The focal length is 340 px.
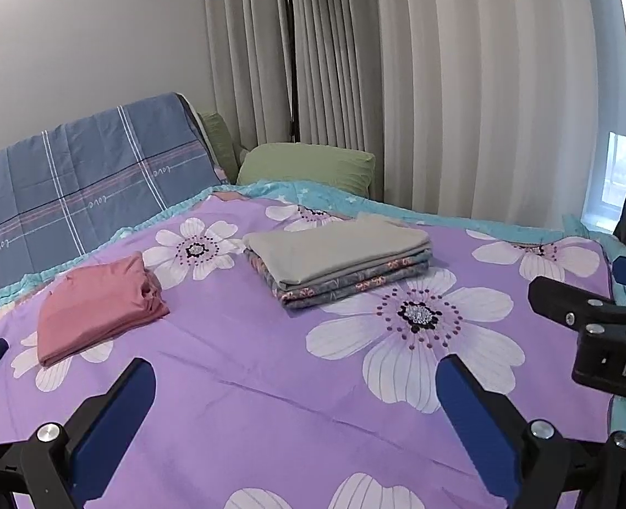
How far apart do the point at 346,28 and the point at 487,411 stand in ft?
3.861

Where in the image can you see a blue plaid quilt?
(27,225)

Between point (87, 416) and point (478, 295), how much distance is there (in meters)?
0.432

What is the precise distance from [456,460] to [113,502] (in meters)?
0.282

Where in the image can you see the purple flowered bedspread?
(247,401)

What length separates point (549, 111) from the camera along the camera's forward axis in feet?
2.273

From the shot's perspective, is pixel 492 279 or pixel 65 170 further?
pixel 65 170

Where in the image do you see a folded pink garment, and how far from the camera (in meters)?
(99,310), 0.414 meters

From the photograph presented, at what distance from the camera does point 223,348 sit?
35.2 cm

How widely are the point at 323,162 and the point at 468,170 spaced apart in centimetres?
46.3

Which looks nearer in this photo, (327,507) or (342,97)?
(327,507)

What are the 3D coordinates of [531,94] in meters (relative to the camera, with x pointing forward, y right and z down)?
(0.711, 0.599, -0.440)

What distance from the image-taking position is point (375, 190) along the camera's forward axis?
1187 millimetres

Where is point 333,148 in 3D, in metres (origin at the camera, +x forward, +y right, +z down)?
(1.068, 0.067, -0.344)

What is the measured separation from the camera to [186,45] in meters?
1.309

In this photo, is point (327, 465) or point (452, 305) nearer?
point (327, 465)

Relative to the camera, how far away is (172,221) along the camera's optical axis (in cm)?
79.5

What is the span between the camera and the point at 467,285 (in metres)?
0.424

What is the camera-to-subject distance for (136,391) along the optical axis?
89 mm

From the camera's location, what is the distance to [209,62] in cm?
143.4
